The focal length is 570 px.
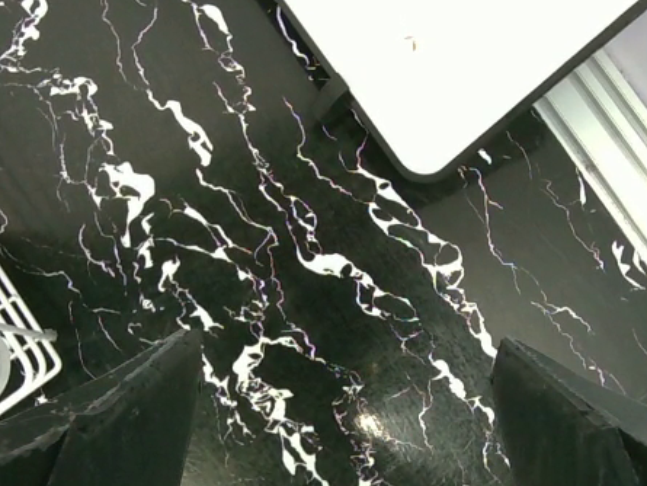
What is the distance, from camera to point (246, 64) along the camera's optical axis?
15.69 inches

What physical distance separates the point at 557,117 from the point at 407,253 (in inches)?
6.00

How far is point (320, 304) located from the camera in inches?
14.49

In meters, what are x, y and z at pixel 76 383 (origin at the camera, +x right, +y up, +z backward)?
(-0.157, -0.089, -0.362)

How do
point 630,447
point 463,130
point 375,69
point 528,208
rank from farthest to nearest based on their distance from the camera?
point 528,208 > point 375,69 > point 463,130 > point 630,447

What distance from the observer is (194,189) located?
38.3cm

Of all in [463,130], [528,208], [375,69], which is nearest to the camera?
[463,130]

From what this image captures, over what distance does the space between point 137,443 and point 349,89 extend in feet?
0.954

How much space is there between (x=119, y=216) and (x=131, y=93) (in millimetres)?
85

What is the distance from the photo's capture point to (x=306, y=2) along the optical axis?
370 mm

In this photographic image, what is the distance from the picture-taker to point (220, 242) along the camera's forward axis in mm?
377

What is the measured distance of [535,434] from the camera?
0.359 feet

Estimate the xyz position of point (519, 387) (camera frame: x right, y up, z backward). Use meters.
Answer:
(0.043, -0.032, -0.121)

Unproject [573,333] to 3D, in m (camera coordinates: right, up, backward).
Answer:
(0.163, -0.059, -0.361)

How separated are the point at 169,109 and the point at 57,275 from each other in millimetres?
132

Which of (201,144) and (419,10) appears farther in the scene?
(201,144)

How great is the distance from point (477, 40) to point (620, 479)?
0.915 ft

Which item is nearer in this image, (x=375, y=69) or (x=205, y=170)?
(x=375, y=69)

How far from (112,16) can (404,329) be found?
29.3 centimetres

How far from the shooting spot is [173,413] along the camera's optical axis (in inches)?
4.98

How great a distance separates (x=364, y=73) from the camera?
0.356 m

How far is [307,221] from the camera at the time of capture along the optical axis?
0.378 metres

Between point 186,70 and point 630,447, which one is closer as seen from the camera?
point 630,447
